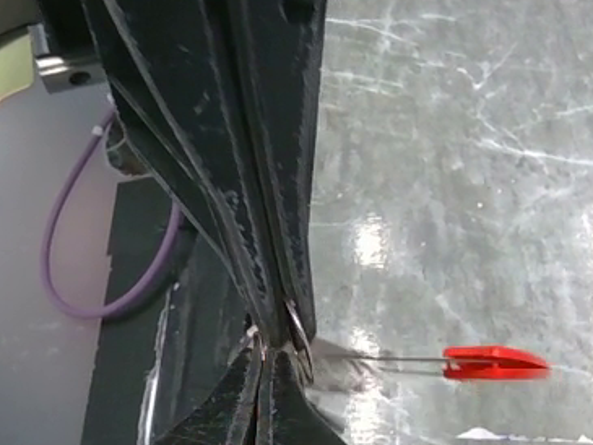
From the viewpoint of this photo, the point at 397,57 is 50 centimetres away.
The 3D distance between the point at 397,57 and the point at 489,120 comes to 9 centimetres.
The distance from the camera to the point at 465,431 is 36 centimetres.
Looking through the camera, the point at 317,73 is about 14 centimetres away.
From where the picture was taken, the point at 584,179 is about 41 centimetres away.
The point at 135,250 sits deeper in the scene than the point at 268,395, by 38 centimetres.
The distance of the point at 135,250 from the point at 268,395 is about 40 centimetres.
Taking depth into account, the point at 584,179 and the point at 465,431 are 18 centimetres apart.
